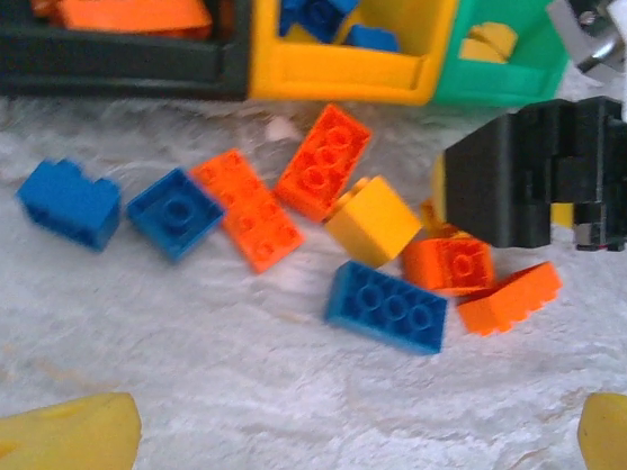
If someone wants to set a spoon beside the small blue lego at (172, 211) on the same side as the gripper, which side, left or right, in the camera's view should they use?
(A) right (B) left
A
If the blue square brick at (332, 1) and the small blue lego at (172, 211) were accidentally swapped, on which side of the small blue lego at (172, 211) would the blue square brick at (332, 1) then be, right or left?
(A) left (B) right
A
